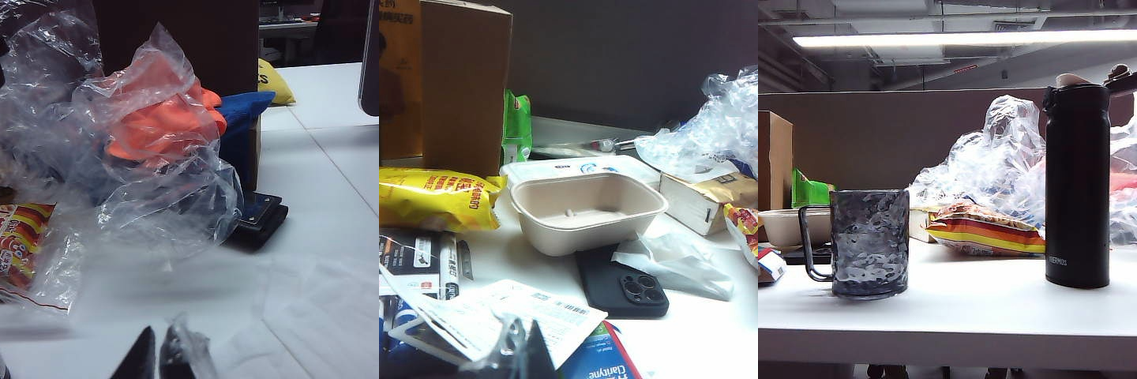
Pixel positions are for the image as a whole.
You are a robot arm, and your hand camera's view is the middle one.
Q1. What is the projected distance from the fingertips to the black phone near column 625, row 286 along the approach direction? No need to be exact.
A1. About 0.20 m, forward only.

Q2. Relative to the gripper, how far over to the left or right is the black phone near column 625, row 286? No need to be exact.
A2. 0.07 m right or so.

